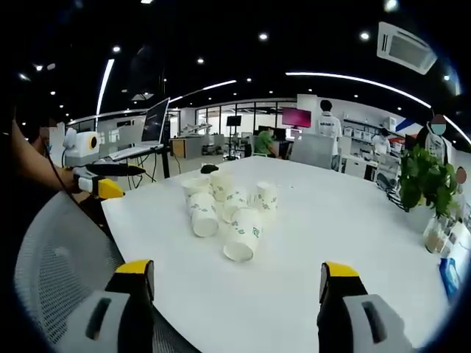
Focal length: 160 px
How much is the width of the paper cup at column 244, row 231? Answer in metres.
0.055 m
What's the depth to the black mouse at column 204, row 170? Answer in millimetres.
782 mm
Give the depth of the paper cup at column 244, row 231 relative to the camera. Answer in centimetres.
25.2 cm
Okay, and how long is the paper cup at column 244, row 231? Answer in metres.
0.102 m
